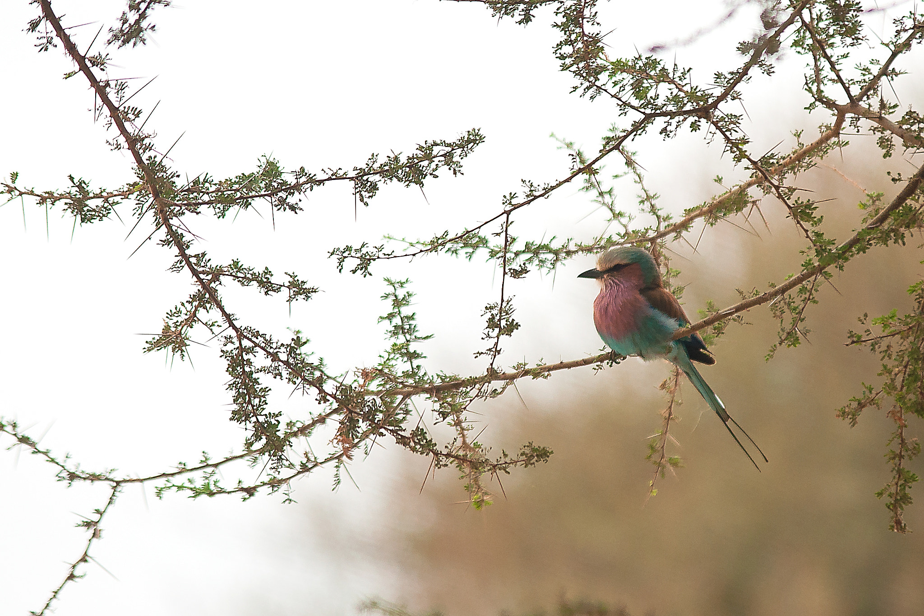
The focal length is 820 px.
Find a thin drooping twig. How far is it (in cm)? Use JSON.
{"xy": [664, 433], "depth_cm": 106.1}
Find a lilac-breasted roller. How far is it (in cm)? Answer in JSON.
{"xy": [649, 321], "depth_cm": 100.4}
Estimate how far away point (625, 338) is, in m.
1.022
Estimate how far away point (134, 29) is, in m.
0.715
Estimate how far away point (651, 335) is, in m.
1.004
